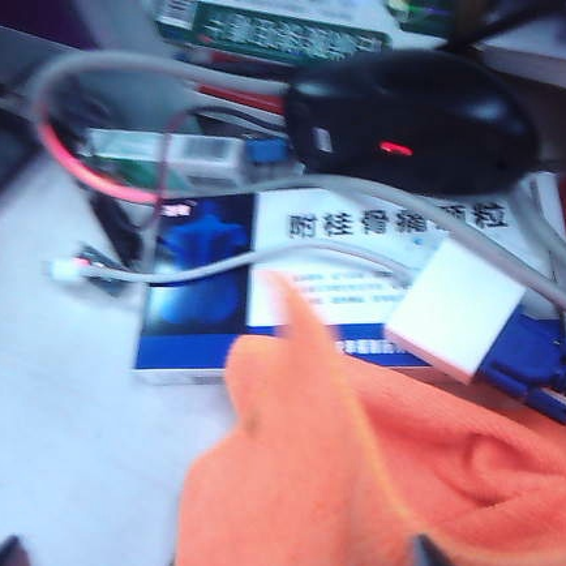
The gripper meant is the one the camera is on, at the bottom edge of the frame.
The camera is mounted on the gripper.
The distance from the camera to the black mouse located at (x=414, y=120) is 24.7 cm.
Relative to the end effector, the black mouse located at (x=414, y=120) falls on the right.
